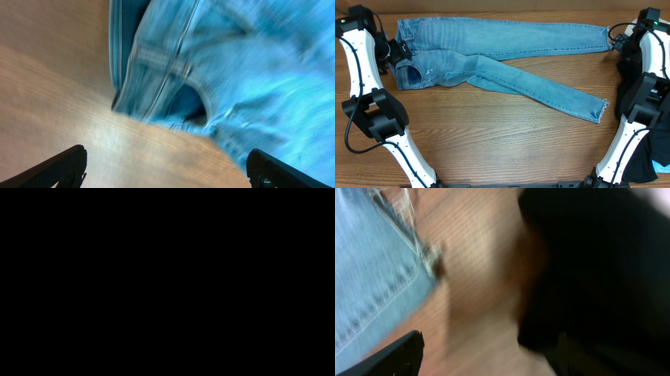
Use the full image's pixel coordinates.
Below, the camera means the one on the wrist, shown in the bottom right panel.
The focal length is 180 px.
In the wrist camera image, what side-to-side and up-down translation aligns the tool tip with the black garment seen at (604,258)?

7.4 cm to the right / 3.2 cm up.

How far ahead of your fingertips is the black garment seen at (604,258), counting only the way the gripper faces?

4.0 cm.

